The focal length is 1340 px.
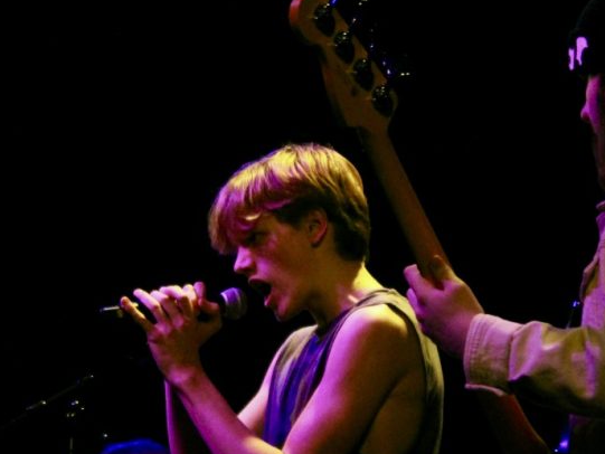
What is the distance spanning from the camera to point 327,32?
279 cm

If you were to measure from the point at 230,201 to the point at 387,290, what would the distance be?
1.29 ft

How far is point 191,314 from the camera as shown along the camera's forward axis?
2.73m

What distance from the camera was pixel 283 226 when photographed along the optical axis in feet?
9.46

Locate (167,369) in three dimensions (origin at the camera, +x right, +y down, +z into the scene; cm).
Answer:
(-27, 29, 270)

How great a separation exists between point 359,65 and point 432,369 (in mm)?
655

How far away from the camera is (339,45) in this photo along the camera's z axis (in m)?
2.79

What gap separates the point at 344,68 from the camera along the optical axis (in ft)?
9.07

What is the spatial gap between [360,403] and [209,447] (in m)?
0.33

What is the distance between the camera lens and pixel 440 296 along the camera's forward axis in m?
2.20

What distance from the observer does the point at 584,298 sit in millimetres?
2118

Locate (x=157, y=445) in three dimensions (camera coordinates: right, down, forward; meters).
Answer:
(-0.50, 0.75, 4.66)

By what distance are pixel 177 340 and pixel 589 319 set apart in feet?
3.28

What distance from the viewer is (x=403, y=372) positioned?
2688 millimetres

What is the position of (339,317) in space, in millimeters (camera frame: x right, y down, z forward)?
(78, 189, 2818)

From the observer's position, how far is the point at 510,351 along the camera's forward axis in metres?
1.94
